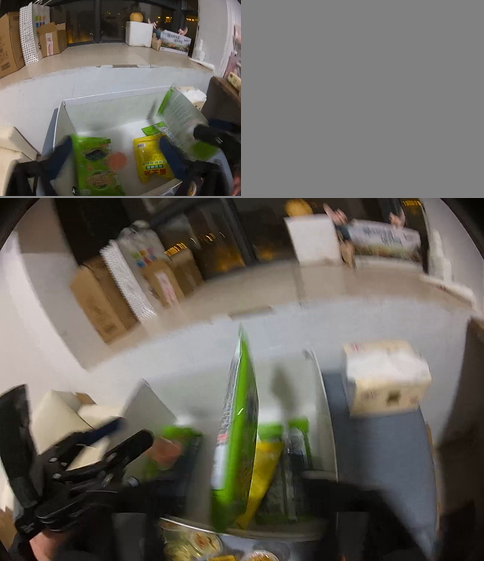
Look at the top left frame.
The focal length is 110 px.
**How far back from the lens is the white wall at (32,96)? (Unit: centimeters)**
32.1 cm

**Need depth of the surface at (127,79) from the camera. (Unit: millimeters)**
380 mm

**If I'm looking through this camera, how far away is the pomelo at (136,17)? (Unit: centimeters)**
57.0 cm

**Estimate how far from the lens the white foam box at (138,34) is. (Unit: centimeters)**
61.5 cm

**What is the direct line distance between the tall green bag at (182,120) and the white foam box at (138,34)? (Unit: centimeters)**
61.4 cm

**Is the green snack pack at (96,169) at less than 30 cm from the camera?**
yep

